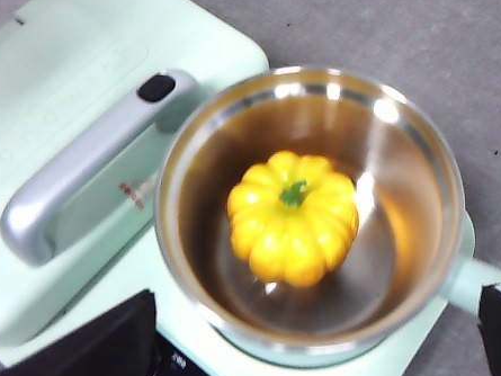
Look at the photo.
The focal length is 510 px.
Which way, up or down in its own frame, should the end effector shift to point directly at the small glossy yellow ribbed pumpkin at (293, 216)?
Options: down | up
down

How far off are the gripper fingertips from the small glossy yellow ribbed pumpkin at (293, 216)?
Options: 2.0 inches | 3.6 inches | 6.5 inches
6.5 inches

